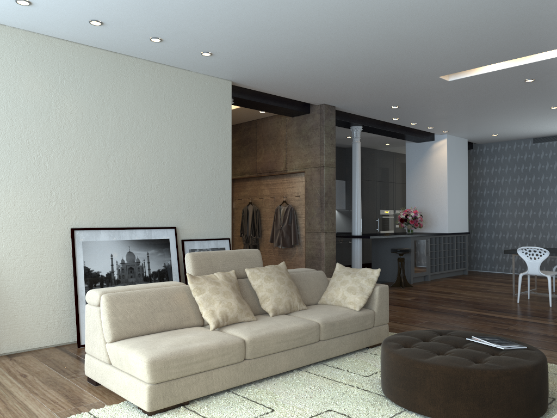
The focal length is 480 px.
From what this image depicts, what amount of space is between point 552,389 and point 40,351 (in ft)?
14.0

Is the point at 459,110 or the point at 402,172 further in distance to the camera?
the point at 402,172

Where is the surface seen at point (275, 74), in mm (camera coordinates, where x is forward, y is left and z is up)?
(5923, 37, 1646)

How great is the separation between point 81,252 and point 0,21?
223 cm

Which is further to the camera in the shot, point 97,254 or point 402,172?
point 402,172

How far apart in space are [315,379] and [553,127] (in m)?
8.10

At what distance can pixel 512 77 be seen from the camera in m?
6.05

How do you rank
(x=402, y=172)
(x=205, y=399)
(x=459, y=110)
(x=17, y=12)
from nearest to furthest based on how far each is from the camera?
(x=205, y=399) → (x=17, y=12) → (x=459, y=110) → (x=402, y=172)

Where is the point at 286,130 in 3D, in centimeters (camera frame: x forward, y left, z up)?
(799, -14, 129)

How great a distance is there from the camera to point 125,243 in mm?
5115

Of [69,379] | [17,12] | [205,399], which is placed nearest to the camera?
[205,399]

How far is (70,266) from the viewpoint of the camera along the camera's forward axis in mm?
4764

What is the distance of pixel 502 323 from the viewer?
5.68 metres

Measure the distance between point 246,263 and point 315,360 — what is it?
41.0 inches

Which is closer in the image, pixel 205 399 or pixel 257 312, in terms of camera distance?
pixel 205 399

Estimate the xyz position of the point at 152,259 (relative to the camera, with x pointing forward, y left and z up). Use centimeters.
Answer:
(529, 139, -55)

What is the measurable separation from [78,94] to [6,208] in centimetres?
132

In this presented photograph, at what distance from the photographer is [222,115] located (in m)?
6.08

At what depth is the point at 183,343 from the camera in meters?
3.24

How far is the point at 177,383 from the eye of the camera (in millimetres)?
3055

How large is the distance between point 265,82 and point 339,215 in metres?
6.36

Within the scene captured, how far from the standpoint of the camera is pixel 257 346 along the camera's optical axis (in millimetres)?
3503

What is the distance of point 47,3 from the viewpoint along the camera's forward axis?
3.97m
